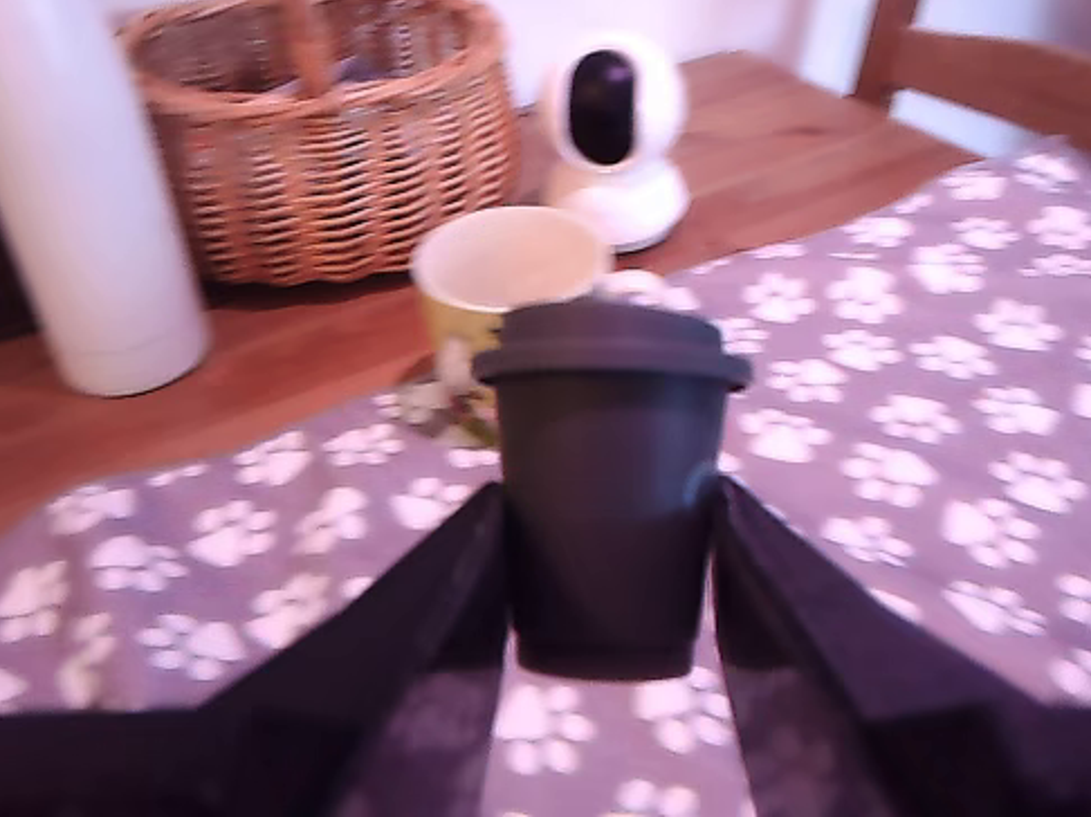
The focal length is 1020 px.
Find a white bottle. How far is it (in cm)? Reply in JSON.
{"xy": [52, 122], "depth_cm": 39.4}
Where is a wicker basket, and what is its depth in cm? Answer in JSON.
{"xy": [322, 122], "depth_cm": 48.9}
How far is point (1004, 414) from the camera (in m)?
0.444
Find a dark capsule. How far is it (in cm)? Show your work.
Pixel: (607, 483)
Edge pixels: (549, 675), (628, 301)
Span in the image = √((628 - 549)² + (675 - 301)²) = 382 px
Real span ≈ 4.4 cm
Distance from the camera = focal length × real span / span in the image = 1020 × 4.4 / 382 = 11.7 cm
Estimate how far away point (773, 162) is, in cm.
67.2
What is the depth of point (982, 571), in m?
0.373
